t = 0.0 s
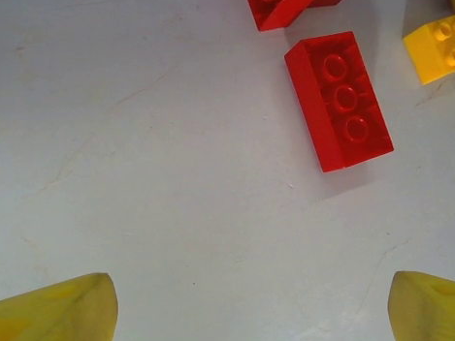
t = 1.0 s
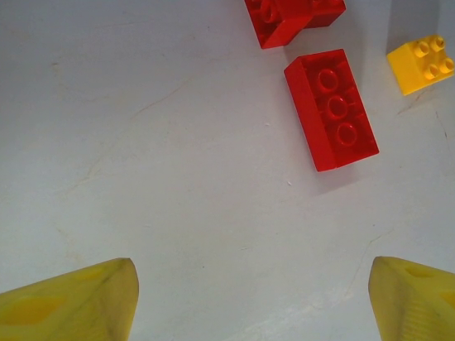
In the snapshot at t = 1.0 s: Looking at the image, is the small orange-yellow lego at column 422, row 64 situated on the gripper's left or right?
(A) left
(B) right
(B) right
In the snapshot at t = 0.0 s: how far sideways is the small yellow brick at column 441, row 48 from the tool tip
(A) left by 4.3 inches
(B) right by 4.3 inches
(B) right by 4.3 inches
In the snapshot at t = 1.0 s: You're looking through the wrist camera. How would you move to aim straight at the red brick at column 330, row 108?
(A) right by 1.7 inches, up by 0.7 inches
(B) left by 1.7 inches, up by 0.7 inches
(A) right by 1.7 inches, up by 0.7 inches
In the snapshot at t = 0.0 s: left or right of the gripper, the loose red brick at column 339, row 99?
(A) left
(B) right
(B) right
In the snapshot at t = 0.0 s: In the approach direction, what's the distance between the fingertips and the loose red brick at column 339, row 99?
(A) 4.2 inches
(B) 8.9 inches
(A) 4.2 inches
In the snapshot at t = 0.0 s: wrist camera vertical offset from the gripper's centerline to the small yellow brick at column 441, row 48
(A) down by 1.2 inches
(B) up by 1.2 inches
(B) up by 1.2 inches
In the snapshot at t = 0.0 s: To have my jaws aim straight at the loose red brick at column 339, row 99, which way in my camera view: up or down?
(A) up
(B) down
(A) up
